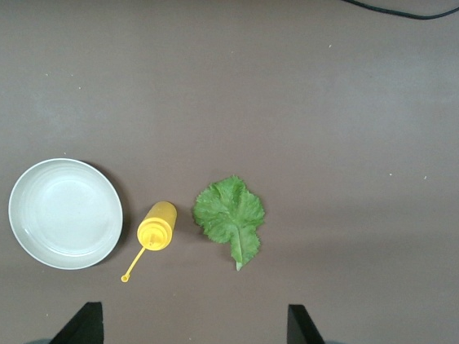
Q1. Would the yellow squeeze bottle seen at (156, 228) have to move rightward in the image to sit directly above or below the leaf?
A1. yes

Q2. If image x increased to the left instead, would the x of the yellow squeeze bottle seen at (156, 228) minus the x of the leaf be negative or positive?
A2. positive

